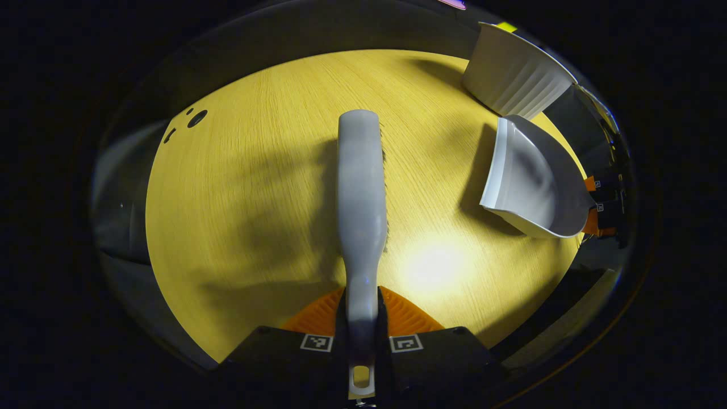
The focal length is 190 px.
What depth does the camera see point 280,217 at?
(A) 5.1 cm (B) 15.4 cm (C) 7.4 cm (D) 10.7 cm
B
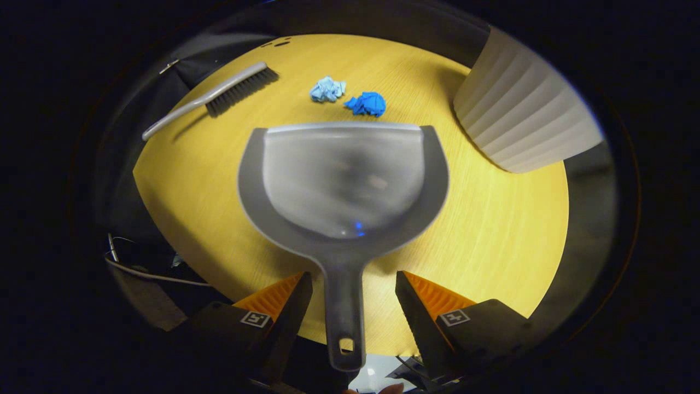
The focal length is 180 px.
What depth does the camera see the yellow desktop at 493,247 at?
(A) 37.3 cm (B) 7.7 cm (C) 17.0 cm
C
